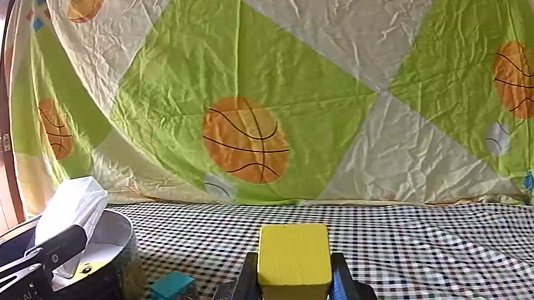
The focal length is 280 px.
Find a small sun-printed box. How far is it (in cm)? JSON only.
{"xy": [172, 294], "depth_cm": 22.8}
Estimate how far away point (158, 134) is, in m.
0.485
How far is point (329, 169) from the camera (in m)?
0.480
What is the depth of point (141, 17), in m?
0.409
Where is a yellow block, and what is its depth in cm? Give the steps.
Position in the image: (293, 266)
Opposite edges: (258, 263), (330, 263)
Apparent size = 330 - 258 = 72 px
Actual size ≈ 2.9 cm
Depth = focal length × actual size / apparent size = 280 × 2.9 / 72 = 11.3 cm
